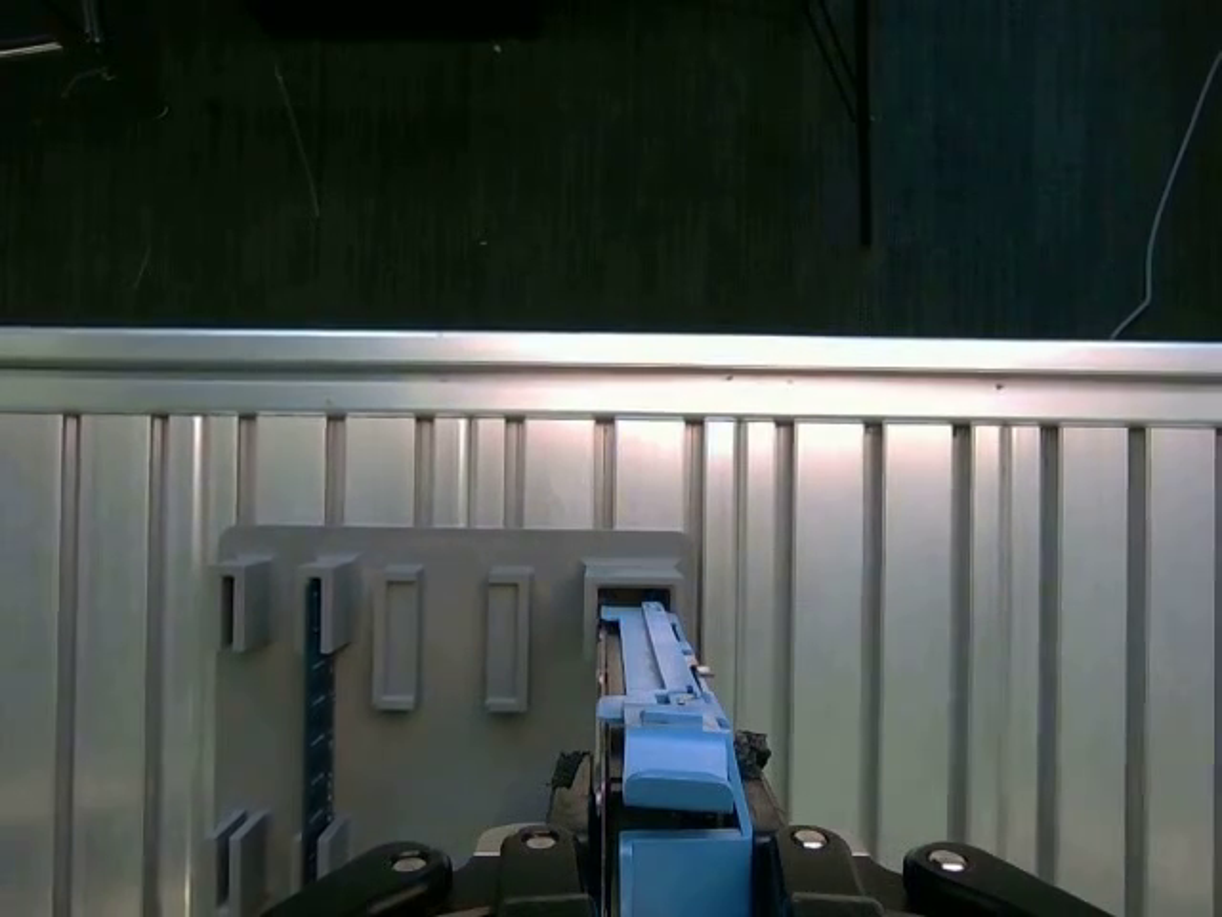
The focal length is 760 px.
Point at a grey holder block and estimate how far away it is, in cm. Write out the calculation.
Pixel: (506, 639)
Opposite edges: (505, 712), (510, 568)
Size in pixels = sqrt((510 - 505)^2 + (712 - 568)^2) = 144 px
True size: about 6.0 cm
Distance from the camera = focal length * true size / size in pixels = 760 * 6.0 / 144 = 31.7 cm
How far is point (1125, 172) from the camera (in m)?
1.15
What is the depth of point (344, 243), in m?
1.15
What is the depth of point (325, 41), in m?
1.15
